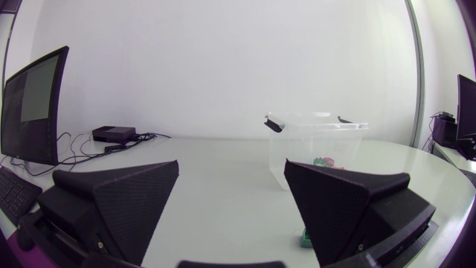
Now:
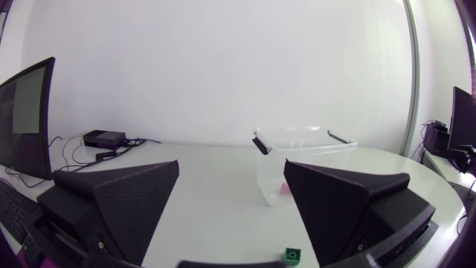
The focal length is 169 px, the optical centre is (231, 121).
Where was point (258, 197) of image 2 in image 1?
[271, 183]
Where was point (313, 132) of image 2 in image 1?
[323, 118]
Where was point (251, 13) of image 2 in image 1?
[257, 9]
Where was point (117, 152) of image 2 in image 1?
[127, 145]
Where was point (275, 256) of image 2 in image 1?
[293, 238]
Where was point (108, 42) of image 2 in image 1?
[119, 39]
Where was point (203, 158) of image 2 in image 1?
[213, 149]
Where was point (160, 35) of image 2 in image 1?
[170, 31]
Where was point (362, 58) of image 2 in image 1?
[367, 50]
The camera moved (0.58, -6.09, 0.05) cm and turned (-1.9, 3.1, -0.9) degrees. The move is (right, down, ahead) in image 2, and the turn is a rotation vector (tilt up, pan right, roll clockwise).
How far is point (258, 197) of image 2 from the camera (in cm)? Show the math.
In image 1: (271, 183)
Lens distortion: too large to triangulate
Depth ≈ 44.0 cm
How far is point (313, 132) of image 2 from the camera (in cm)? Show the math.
In image 1: (323, 118)
Lens distortion: too large to triangulate
Depth ≈ 53.8 cm
